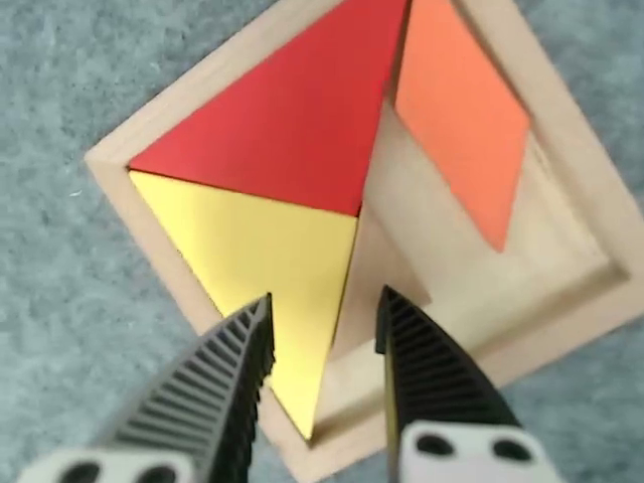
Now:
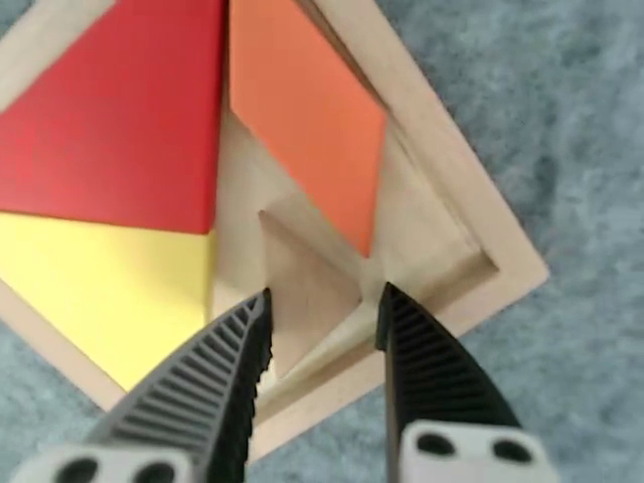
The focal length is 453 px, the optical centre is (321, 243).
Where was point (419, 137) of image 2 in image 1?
[557, 146]
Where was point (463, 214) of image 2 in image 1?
[594, 223]
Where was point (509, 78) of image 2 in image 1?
[639, 105]
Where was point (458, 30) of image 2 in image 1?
[594, 62]
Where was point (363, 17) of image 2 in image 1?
[517, 43]
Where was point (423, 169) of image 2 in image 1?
[557, 178]
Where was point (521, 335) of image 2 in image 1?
out of view
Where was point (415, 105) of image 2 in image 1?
[556, 117]
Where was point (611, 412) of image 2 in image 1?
out of view
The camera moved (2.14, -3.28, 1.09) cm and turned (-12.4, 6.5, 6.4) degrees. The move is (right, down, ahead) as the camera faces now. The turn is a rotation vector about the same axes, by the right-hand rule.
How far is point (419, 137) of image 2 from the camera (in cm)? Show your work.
In image 1: (557, 146)
Lens distortion: small
Without the rotation = (557, 146) rotated by (12.4, -6.5, -6.4) degrees = (493, 20)
Disparity in y = 20 - 137 = -117 px
Pixels from centre = 20 - 243 = -223 px
Depth = (focal length * move down - pixels from centre * move ahead) / disparity = (453 * (-3.28) - (-223) * 1.09) / (-117) = (-1485.84 - (-243.07)) / (-117) = -1242.77 / (-117) = 10.6 cm
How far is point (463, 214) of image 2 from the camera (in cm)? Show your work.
In image 1: (594, 223)
Lens distortion: small
Without the rotation = (594, 223) rotated by (12.4, -6.5, -6.4) degrees = (528, 99)
Disparity in y = 99 - 214 = -115 px
Pixels from centre = 99 - 243 = -144 px
Depth = (focal length * move down - pixels from centre * move ahead) / disparity = (453 * (-3.28) - (-144) * 1.09) / (-115) = (-1485.84 - (-156.96)) / (-115) = -1328.88 / (-115) = 11.6 cm
